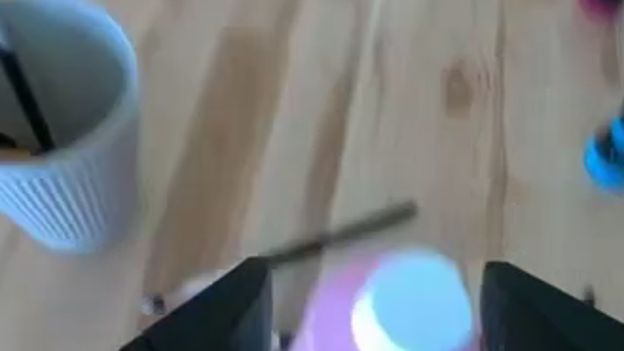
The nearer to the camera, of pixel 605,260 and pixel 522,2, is pixel 605,260.
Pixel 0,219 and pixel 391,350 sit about 0.244 metres from each other.
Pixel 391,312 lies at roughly 0.146 metres from the camera.
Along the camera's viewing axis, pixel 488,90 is 0.394 metres out.
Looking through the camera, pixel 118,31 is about 0.241 metres away.
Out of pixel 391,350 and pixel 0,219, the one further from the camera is pixel 0,219.
